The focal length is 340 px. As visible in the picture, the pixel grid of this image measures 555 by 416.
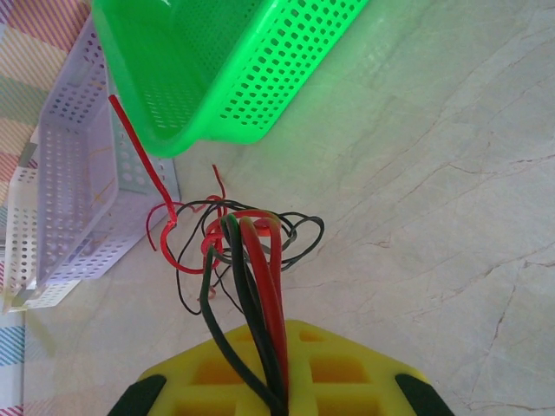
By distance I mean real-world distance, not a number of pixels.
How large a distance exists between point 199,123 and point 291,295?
150mm

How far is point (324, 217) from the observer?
266 mm

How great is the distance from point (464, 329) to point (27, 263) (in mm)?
745

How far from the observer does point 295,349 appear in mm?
73

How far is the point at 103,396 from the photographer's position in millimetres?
470

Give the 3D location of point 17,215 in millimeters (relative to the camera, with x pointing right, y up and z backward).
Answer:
(-518, -13, -684)

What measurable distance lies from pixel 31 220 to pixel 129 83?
1.761 ft

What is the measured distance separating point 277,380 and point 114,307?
0.490 m

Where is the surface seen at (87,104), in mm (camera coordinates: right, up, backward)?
(-336, 189, -609)

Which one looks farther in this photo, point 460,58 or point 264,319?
point 460,58

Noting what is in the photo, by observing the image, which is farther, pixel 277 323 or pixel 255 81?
pixel 255 81

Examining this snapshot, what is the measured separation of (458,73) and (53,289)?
25.26 inches

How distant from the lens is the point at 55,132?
603 mm

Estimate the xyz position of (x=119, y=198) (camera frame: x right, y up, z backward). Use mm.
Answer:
(-156, 10, -344)

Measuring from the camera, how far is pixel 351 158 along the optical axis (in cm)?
25.7

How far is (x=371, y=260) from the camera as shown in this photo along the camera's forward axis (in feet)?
0.770

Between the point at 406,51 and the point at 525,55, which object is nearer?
the point at 525,55

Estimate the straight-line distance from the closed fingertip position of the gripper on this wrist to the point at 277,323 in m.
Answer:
0.023

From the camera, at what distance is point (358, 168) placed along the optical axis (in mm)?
252

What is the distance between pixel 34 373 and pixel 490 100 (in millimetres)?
878

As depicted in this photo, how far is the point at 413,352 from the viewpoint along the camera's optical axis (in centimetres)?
20.8

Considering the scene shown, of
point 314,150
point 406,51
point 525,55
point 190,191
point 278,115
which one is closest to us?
point 525,55

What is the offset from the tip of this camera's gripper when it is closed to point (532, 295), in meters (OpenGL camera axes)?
(0.131, -0.009, -0.080)

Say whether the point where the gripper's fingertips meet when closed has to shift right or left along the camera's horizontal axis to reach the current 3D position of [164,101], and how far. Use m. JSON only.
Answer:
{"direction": "left", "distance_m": 0.108}

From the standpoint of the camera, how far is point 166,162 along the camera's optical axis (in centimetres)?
41.5

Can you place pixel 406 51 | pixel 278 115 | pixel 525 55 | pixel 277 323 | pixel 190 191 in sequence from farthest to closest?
pixel 190 191
pixel 278 115
pixel 406 51
pixel 525 55
pixel 277 323

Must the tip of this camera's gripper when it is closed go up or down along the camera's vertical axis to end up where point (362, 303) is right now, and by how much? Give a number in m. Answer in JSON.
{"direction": "down", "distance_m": 0.030}
